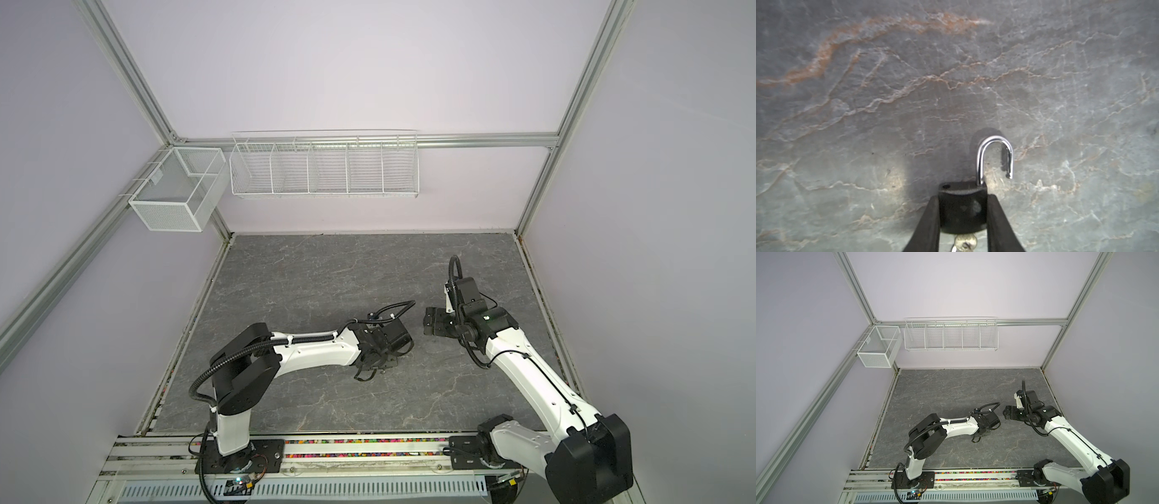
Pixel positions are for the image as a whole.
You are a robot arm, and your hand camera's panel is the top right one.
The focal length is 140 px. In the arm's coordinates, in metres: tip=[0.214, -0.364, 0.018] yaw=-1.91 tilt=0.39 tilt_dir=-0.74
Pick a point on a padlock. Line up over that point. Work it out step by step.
Padlock: at (962, 210)
Going straight down, the gripper lands at: (959, 206)
Offset right in the image ≈ 0.000 m
Offset up in the image ≈ 0.003 m
Image right, in the arm's axes = (cos(yaw), sin(yaw)) = (cos(-1.91), sin(-1.91)) = (-0.333, -0.943)
Image up, in the arm's axes = (-sin(yaw), cos(yaw)) = (0.943, -0.333)
Move = offset right * image right + offset up * image up = 0.000 * (-0.333, -0.943) + 0.003 * (0.943, -0.333) = (0.003, -0.001) m
Target = tip + move = (0.214, -0.364) + (0.003, -0.001) = (0.217, -0.365) m
Distance to move = sqrt(0.003^2 + (-0.001)^2) = 0.003 m
Lined up to begin with (within 0.02 m)? 0.003 < 0.02, so yes
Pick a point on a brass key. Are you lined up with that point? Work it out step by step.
Brass key: at (965, 242)
Going straight down, the gripper lands at: (959, 206)
Offset right in the image ≈ 0.004 m
Offset up in the image ≈ -0.027 m
Image right, in the arm's axes = (cos(yaw), sin(yaw)) = (cos(-1.91), sin(-1.91)) = (-0.333, -0.943)
Image up, in the arm's axes = (-sin(yaw), cos(yaw)) = (0.943, -0.333)
Move = offset right * image right + offset up * image up = 0.004 * (-0.333, -0.943) + (-0.027) * (0.943, -0.333) = (-0.027, 0.005) m
Target = tip + move = (0.214, -0.364) + (-0.027, 0.005) = (0.187, -0.359) m
Distance to move = sqrt((-0.027)^2 + 0.005^2) = 0.027 m
Lined up (within 0.02 m)? 0.027 >= 0.02, so no
